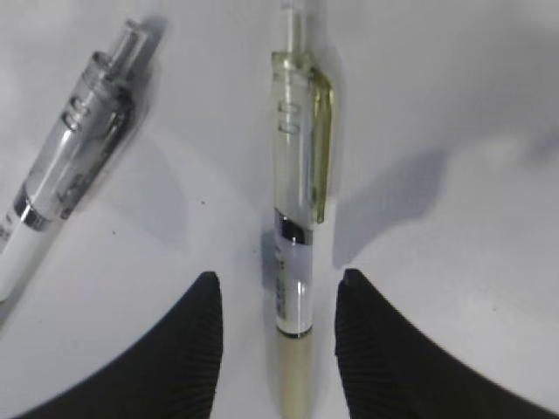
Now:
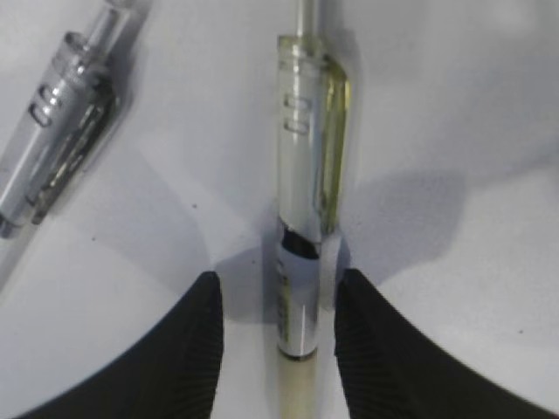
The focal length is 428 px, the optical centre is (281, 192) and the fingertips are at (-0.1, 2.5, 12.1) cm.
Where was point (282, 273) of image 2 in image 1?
[279, 258]
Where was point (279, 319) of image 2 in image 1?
[277, 300]
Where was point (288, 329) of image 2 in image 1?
[286, 309]
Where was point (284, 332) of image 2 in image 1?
[282, 311]
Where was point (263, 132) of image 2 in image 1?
[260, 135]
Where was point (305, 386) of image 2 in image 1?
[302, 363]
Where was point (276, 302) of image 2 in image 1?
[275, 285]
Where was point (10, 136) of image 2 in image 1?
[45, 139]
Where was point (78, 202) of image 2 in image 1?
[100, 199]
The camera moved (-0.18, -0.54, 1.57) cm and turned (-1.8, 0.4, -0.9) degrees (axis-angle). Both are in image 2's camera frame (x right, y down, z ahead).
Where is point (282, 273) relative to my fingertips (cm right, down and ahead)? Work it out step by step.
Match in image 1: (279, 258)
Lens distortion: small
With the camera's turn undone = (279, 258) rotated by (1.8, -0.4, 0.9) degrees = (275, 244)
Disparity in y = 244 - 273 = -29 px
Pixels from centre = 244 - 192 = 52 px
Depth = (focal length × move down - pixels from centre × move ahead) / disparity = (428 × (-0.54) - 52 × 1.57) / (-29) = (-231.12 - 81.64) / (-29) = -312.76 / (-29) = 10.8 cm
Right of the camera = (x - centre x) × depth / focal length = (282 - 281) × 10.8 / 428 = 0.0 cm
Down from the camera = (y - centre y) × depth / focal length = (273 - 192) × 10.8 / 428 = 2.0 cm
Offset = (right, down, depth) - fingertips = (0.0, 2.0, 10.8) - (-0.1, 2.5, 12.1) = (0.1, -0.5, -1.3) cm
Between the fingers? maybe
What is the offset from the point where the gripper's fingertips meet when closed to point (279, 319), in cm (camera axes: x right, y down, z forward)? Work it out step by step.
Match in image 1: (277, 300)
Lens distortion: small
With the camera's turn undone = (277, 300) rotated by (1.8, -0.4, 0.9) degrees = (272, 286)
Disparity in y = 286 - 319 = -33 px
Pixels from centre = 286 - 192 = 94 px
Depth = (focal length × move down - pixels from centre × move ahead) / disparity = (428 × (-0.54) - 94 × 1.57) / (-33) = (-231.12 - 147.58) / (-33) = -378.7 / (-33) = 11.5 cm
Right of the camera = (x - centre x) × depth / focal length = (279 - 281) × 11.5 / 428 = -0.1 cm
Down from the camera = (y - centre y) × depth / focal length = (319 - 192) × 11.5 / 428 = 3.4 cm
Offset = (right, down, depth) - fingertips = (-0.1, 3.4, 11.5) - (-0.1, 2.5, 12.1) = (0.0, 0.9, -0.6) cm
Between the fingers? yes
